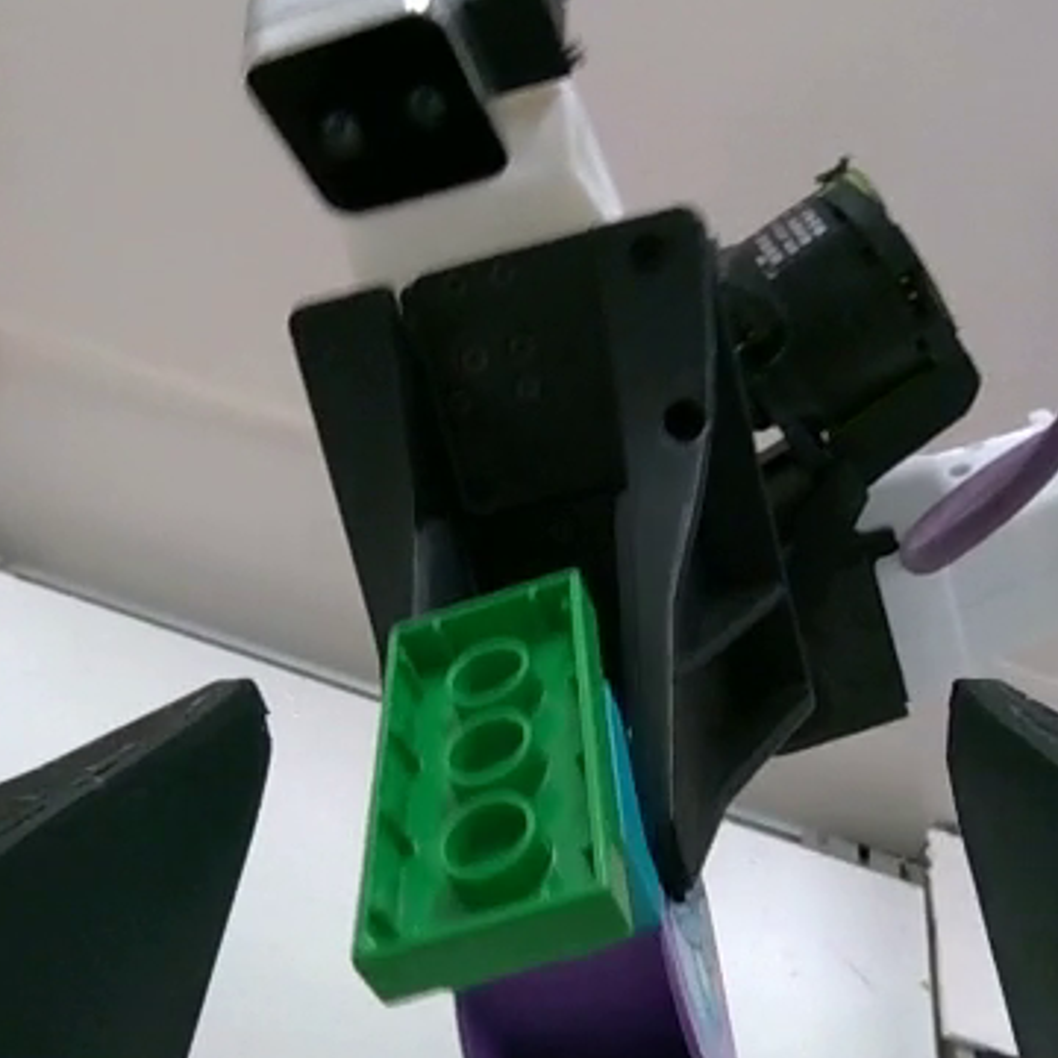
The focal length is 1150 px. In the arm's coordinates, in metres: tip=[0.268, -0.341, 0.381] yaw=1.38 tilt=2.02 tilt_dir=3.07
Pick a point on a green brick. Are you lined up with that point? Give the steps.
Green brick: pixel (495, 871)
Where the gripper would land if lowered straight down: (589, 735)
Offset right in the image ~ -0.009 m
Offset up in the image ~ -0.021 m
Image right, in the arm's axes = (cos(yaw), sin(yaw)) = (cos(1.38), sin(1.38)) = (0.190, 0.982)
Image up, in the arm's axes = (-sin(yaw), cos(yaw)) = (-0.982, 0.190)
Move = offset right * image right + offset up * image up = -0.009 * (0.190, 0.982) + (-0.021) * (-0.982, 0.190) = (0.019, -0.013) m
Goal = tip + move = (0.268, -0.341) + (0.019, -0.013) = (0.287, -0.354) m
Length of the move = sqrt(0.019**2 + (-0.013)**2) = 0.023 m
Lined up (within 0.02 m)? 0.023 >= 0.02, so no
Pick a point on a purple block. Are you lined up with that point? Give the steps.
Purple block: pixel (598, 1053)
Where the gripper would land if lowered straight down: (589, 735)
Offset right in the image ~ 0.011 m
Offset up in the image ~ -0.011 m
Image right, in the arm's axes = (cos(yaw), sin(yaw)) = (cos(1.38), sin(1.38)) = (0.190, 0.982)
Image up, in the arm's axes = (-sin(yaw), cos(yaw)) = (-0.982, 0.190)
Move = offset right * image right + offset up * image up = 0.011 * (0.190, 0.982) + (-0.011) * (-0.982, 0.190) = (0.013, 0.009) m
Goal = tip + move = (0.268, -0.341) + (0.013, 0.009) = (0.281, -0.332) m
Length of the move = sqrt(0.013**2 + 0.009**2) = 0.016 m
Lined up (within 0.02 m)? 0.016 < 0.02, so yes
